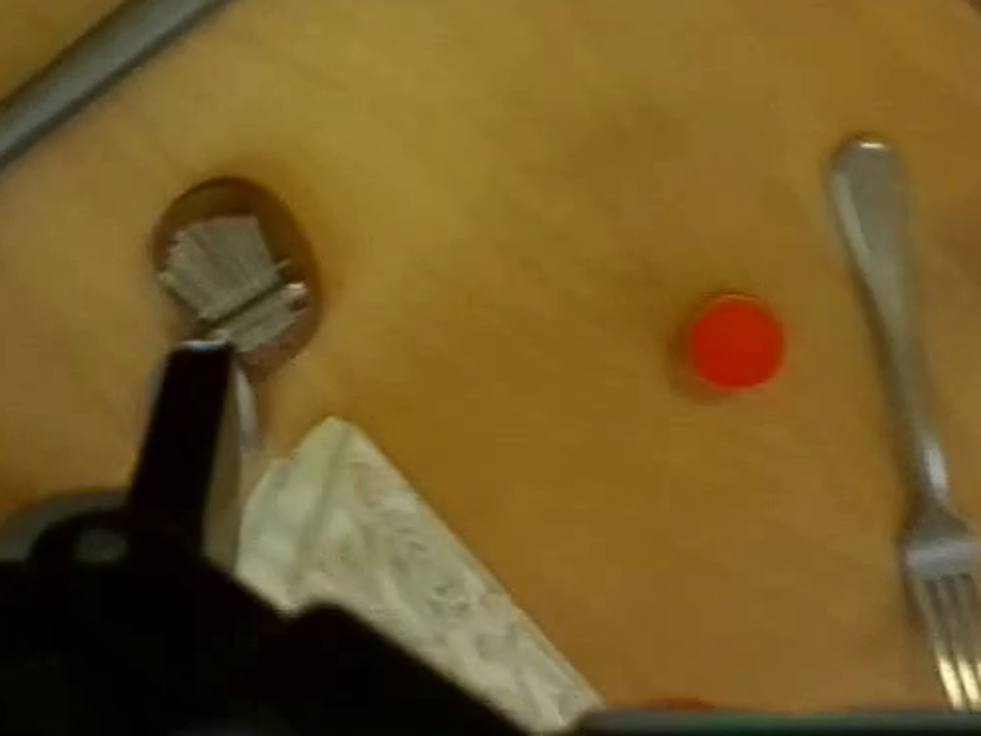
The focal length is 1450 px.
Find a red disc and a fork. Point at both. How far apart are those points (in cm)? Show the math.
Red disc: at (735, 342), depth: about 49.5 cm
Fork: at (905, 409), depth: about 49.2 cm
Gap in the image plane: about 6.1 cm
Depth gap = 49.5 - 49.2 = 0.3 cm
Distance = sqrt(gap in the image plane^2 + depth gap^2) = sqrt(6.1^2 + 0.3^2) = 6.1 cm
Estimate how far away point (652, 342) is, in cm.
50.9
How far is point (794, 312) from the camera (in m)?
0.500
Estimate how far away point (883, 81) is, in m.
0.486
